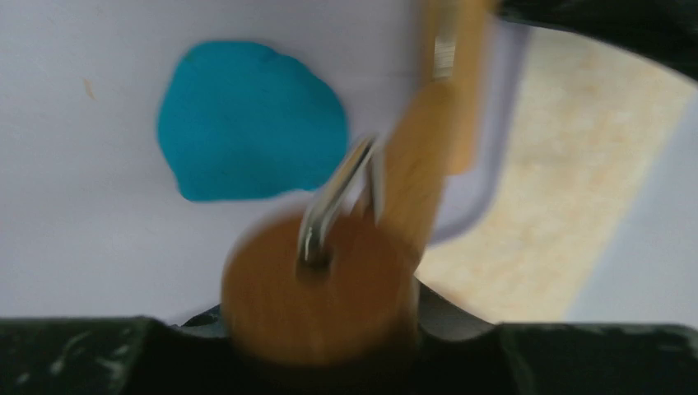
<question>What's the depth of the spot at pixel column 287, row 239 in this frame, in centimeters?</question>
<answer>7.4 cm</answer>
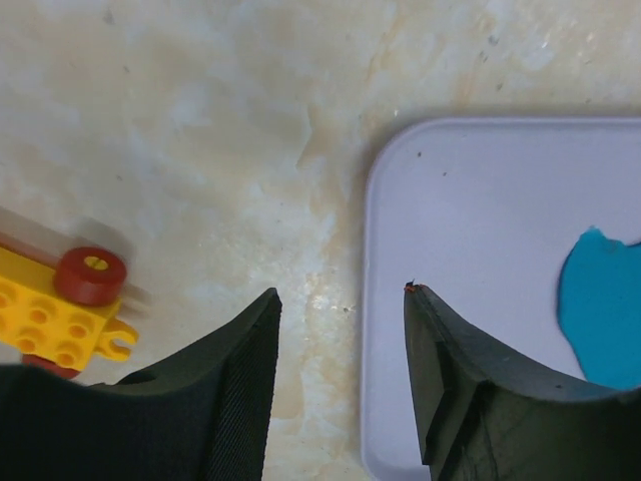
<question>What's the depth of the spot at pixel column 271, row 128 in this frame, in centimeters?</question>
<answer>19.0 cm</answer>
